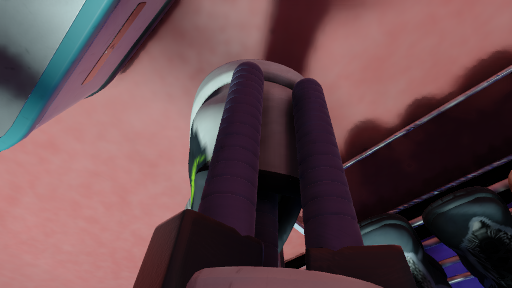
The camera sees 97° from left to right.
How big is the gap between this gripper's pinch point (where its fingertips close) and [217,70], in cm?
4.2

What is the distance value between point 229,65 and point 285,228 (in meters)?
0.108

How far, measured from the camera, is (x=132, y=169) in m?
0.627

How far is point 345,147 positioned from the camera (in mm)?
586

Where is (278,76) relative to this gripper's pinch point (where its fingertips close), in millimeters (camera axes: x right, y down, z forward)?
(4, -10, 4)

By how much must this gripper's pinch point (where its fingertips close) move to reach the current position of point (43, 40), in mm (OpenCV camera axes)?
(-202, -62, 69)

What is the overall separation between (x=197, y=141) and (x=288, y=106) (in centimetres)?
5.2

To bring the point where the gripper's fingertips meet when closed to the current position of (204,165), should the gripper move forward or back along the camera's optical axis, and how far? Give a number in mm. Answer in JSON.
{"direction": "back", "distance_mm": 28}

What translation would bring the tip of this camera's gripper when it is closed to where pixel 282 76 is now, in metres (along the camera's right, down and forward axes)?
(0.006, -0.011, 0.004)

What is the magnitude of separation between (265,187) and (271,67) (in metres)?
0.084

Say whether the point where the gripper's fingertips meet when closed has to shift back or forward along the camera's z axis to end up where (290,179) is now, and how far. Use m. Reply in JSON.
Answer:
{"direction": "back", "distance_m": 0.037}

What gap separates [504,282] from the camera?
12.95 inches

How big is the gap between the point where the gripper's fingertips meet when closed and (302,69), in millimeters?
371

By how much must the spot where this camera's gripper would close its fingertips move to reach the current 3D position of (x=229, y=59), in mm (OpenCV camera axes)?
(-64, -140, 328)

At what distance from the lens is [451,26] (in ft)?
1.416

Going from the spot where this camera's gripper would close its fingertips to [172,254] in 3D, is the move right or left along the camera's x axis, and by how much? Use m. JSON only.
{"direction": "left", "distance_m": 0.026}

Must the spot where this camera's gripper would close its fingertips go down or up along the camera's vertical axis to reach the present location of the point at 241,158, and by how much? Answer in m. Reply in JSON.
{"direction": "down", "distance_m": 0.036}

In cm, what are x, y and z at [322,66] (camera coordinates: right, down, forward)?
(13.7, -16.0, 47.3)

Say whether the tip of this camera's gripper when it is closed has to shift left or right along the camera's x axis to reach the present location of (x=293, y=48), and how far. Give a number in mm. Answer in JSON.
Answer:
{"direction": "right", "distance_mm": 64}

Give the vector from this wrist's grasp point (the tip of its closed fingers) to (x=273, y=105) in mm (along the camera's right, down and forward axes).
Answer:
(-1, 11, -18)
